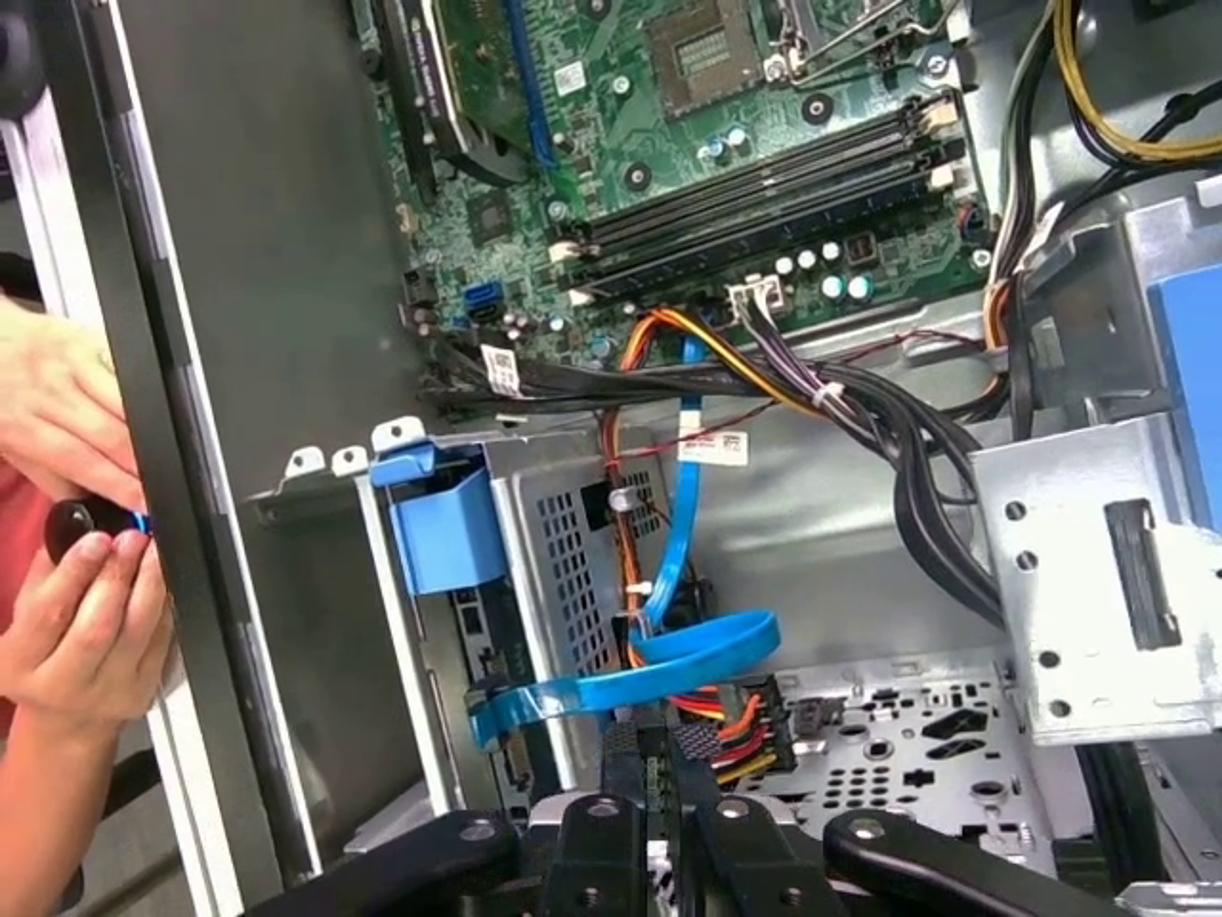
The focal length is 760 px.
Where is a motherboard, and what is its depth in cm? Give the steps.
Pixel: (604, 161)
Edges: (394, 184), (976, 184)
Size in pixels = 976 − 394 = 582 px
Actual size ≈ 25.5 cm
Depth = focal length × actual size / size in pixels = 760 × 25.5 / 582 = 33.3 cm
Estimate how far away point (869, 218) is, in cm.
28.4
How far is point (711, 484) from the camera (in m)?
0.338
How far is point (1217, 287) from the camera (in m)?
0.127
